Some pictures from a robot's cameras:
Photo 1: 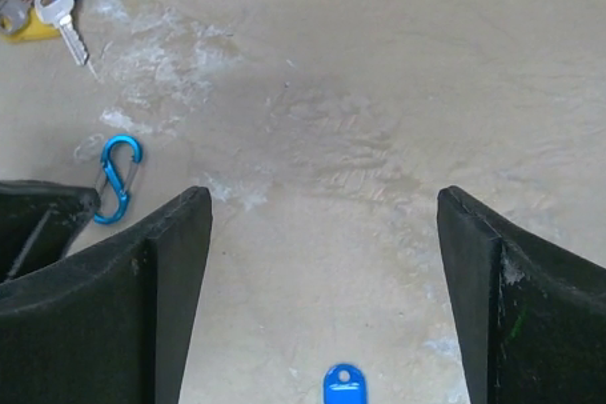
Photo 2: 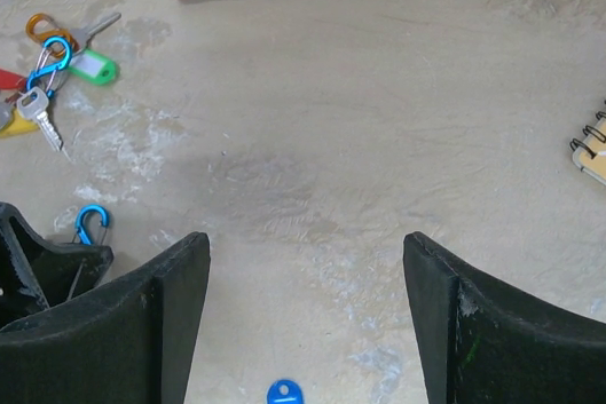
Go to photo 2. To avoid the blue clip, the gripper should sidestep right.
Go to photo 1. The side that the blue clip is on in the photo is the left.
